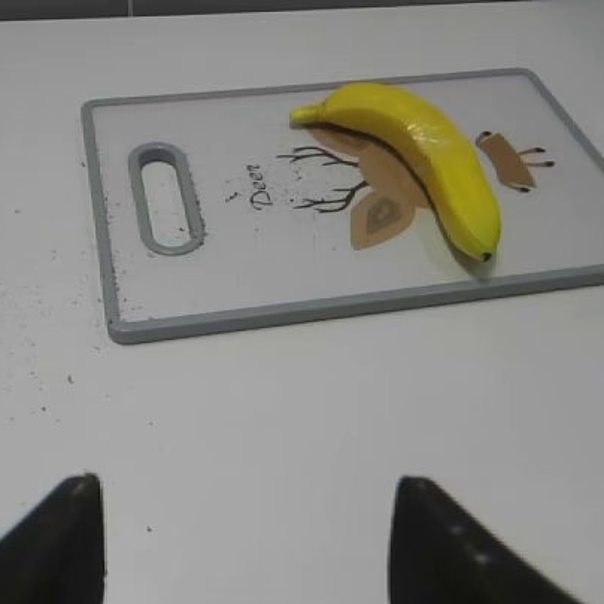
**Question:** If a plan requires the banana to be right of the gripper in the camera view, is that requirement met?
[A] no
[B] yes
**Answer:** B

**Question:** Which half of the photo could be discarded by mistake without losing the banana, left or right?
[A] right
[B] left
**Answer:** B

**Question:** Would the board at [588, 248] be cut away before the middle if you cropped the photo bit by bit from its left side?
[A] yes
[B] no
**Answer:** B

